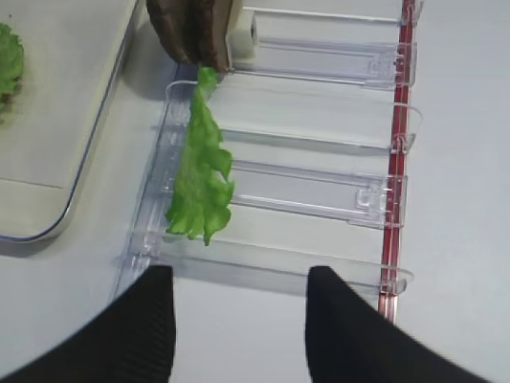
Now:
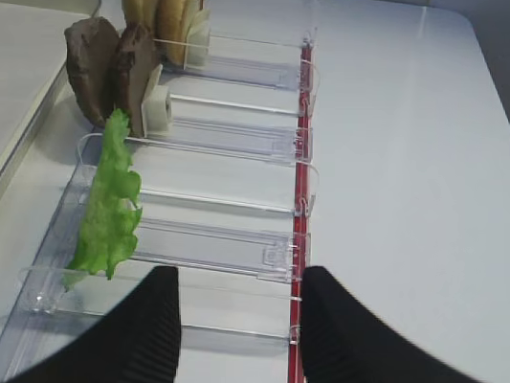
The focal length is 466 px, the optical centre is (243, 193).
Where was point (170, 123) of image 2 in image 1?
[256, 46]
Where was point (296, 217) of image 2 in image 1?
[392, 155]
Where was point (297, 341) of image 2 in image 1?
[385, 290]
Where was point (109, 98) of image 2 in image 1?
[192, 33]
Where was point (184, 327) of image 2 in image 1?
[276, 272]
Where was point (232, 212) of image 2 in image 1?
[323, 150]
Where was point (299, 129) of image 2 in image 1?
[401, 45]
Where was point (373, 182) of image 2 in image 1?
[485, 109]
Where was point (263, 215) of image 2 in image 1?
[356, 154]
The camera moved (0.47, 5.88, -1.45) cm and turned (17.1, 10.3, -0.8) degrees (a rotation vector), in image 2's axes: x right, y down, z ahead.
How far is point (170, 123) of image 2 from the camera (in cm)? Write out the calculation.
In image 1: (256, 46)
Lens distortion: small
With the camera's turn undone = (256, 46) rotated by (-17.1, -10.3, 0.8) degrees = (173, 189)
Disparity in y = 189 - 123 = 66 px
Pixels from centre = 189 - 193 = -4 px
Depth = (focal length * move down - pixels from centre * move ahead) / disparity = (466 * 5.88 - (-4) * (-1.45)) / 66 = (2740.08 - 5.8) / 66 = 2734.28 / 66 = 41.4 cm
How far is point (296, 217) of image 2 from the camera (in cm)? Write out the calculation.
In image 1: (392, 155)
Lens distortion: small
With the camera's turn undone = (392, 155) rotated by (-17.1, -10.3, 0.8) degrees = (305, 296)
Disparity in y = 296 - 217 = 79 px
Pixels from centre = 296 - 193 = 103 px
Depth = (focal length * move down - pixels from centre * move ahead) / disparity = (466 * 5.88 - 103 * (-1.45)) / 79 = (2740.08 - (-149.35)) / 79 = 2889.43 / 79 = 36.6 cm
